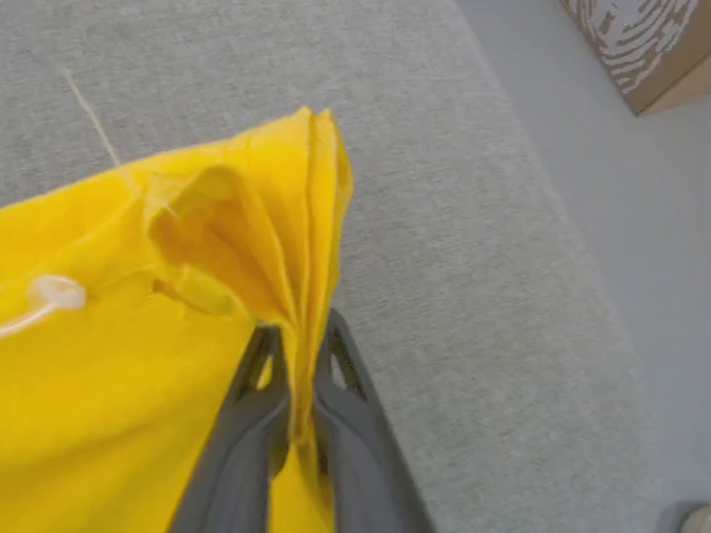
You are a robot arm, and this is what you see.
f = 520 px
**distance camera the small white blob at pixel (38, 298)
Use cm.**
Roughly 13.6 centimetres.

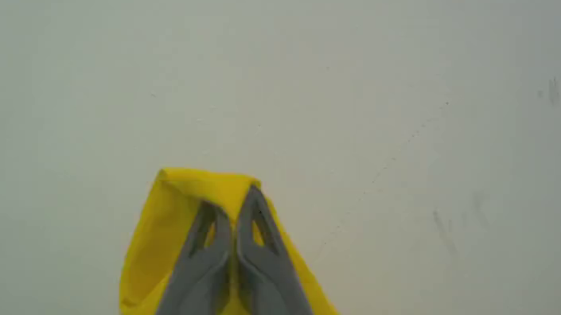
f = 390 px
**distance camera the pale scuffed wall at pixel (455, 22)
Use cm.**
Roughly 28.0 centimetres.

